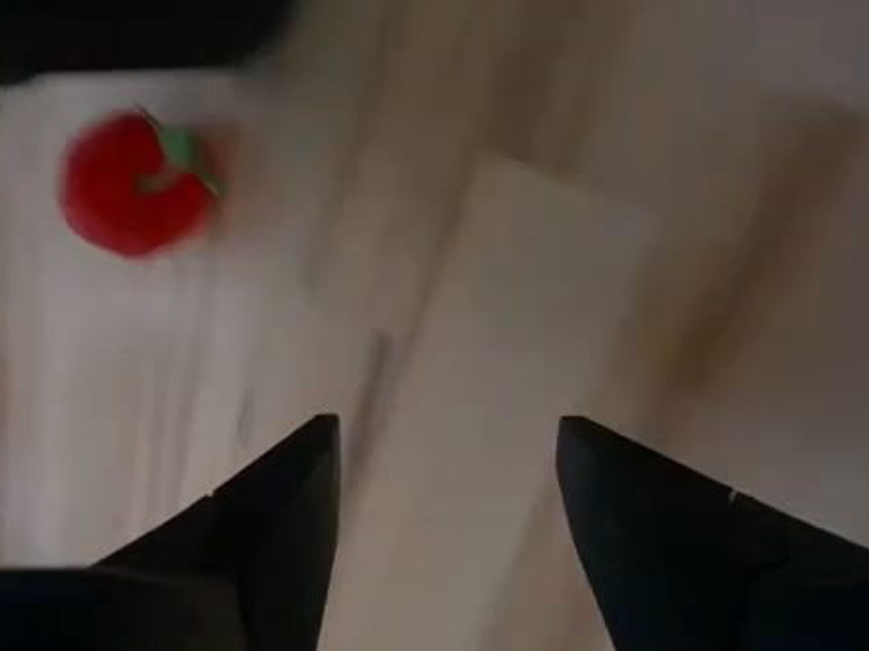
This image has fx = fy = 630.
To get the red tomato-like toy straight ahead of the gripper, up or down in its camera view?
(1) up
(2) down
1
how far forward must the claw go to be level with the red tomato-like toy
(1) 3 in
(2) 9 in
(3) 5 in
1
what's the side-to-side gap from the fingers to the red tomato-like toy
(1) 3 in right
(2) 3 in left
2
